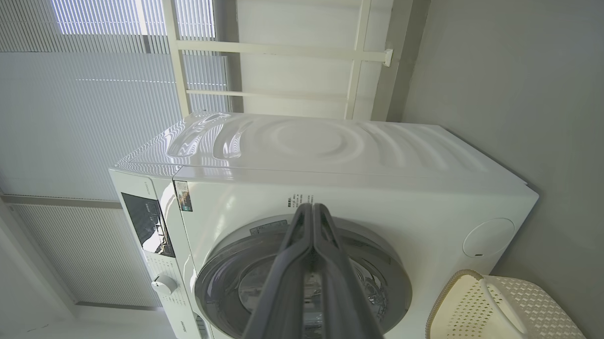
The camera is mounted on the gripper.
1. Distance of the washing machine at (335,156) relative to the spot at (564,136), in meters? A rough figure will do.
About 0.38 meters.
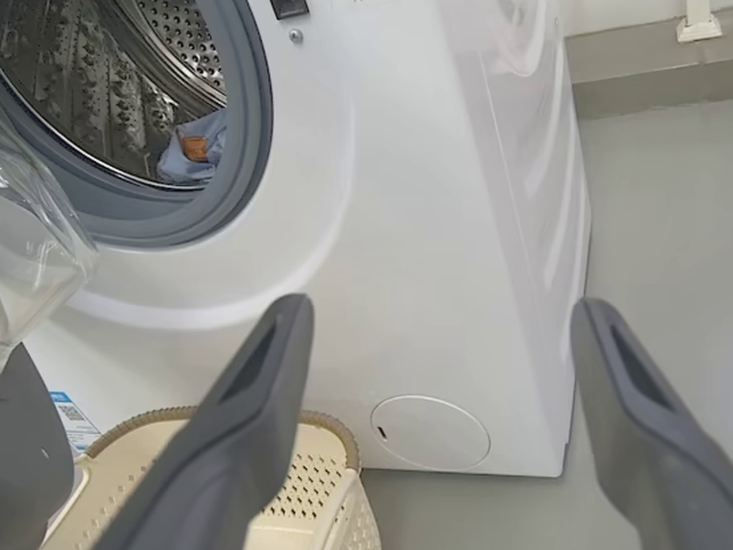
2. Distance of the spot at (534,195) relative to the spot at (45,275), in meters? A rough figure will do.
About 0.32 meters.
